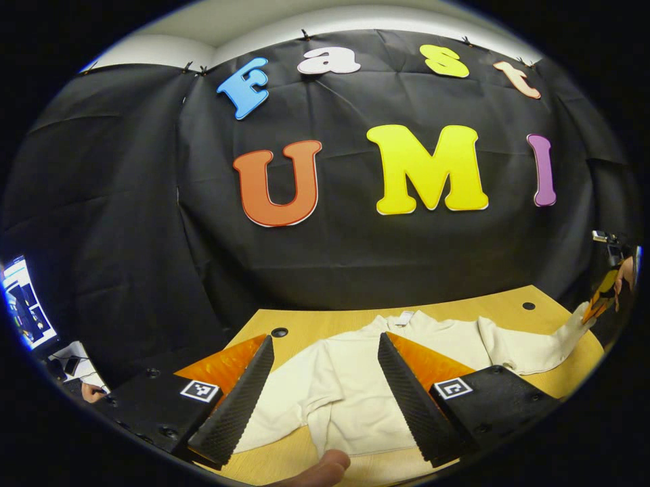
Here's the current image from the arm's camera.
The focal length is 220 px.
Query: Quick check: how far is pixel column 490, row 215 from the wooden table seen at column 302, row 325? No need to be exact.
Result: 68 cm
Query: distance camera pixel column 179, row 161
No need to be exact.
Result: 67 cm
Query: Find the distance between pixel column 224, row 325 and pixel column 179, row 161. No need to be exact.
Result: 80 cm
Query: Farther one, the wooden table seen at column 302, row 325 or pixel column 417, row 190?
Result: The wooden table seen at column 302, row 325
Query: For this photo, is pixel column 224, row 325 or pixel column 490, row 215 closer to the camera?
Result: Pixel column 490, row 215
